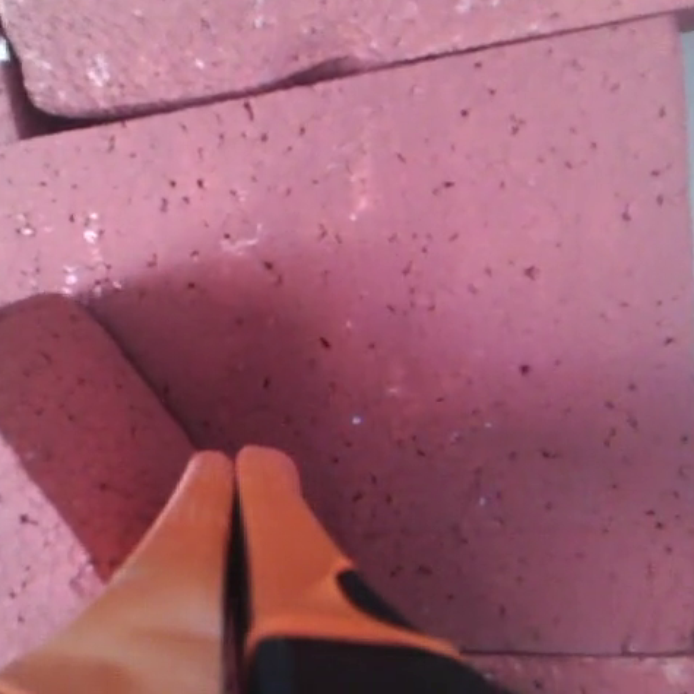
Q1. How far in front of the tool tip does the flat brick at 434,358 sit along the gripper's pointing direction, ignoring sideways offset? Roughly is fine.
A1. Roughly 3 centimetres.

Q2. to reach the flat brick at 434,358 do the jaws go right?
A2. yes

